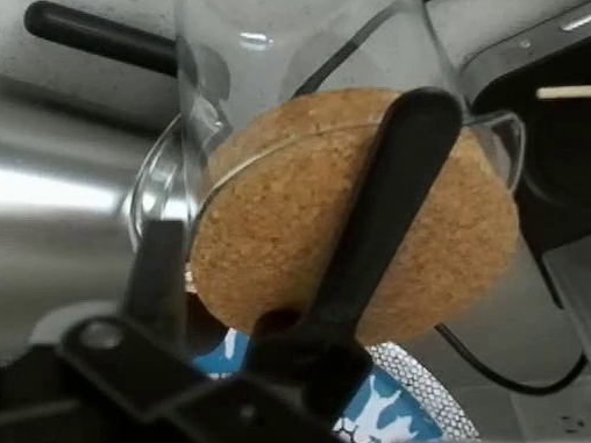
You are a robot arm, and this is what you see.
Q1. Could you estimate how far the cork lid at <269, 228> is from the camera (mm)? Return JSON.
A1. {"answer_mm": 282}

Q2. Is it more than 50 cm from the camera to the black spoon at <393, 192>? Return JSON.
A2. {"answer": false}

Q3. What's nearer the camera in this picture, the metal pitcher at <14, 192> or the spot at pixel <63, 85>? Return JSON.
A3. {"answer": "metal pitcher at <14, 192>"}

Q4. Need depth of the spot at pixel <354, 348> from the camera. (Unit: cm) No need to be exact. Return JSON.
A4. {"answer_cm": 30}

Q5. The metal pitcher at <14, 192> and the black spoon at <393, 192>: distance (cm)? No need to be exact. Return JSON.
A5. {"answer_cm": 21}

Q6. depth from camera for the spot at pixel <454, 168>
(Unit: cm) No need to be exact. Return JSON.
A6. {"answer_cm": 28}

